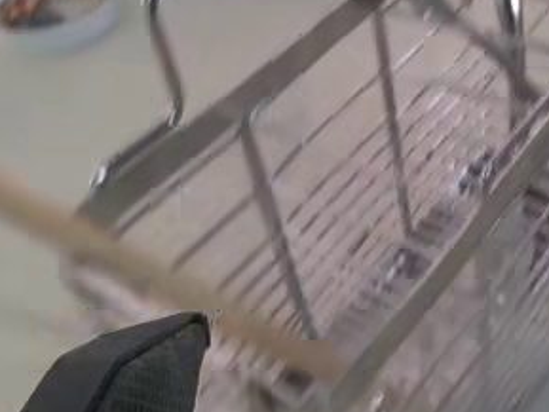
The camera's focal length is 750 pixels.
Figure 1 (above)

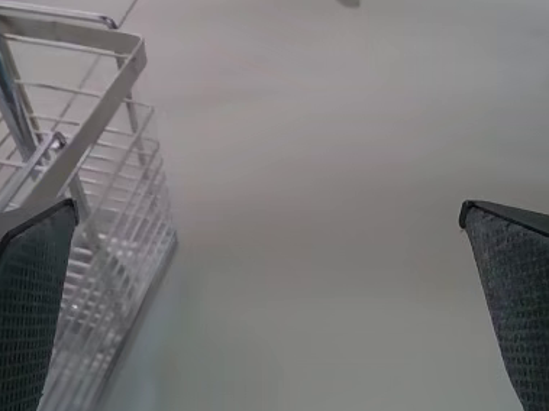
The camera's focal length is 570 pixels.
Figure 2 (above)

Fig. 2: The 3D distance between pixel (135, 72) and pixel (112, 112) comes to 0.021 meters.
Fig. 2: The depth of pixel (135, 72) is 0.202 meters.
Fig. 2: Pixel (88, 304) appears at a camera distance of 0.258 meters.
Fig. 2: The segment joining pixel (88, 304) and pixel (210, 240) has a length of 0.079 meters.
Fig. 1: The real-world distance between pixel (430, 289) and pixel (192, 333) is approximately 0.060 meters.
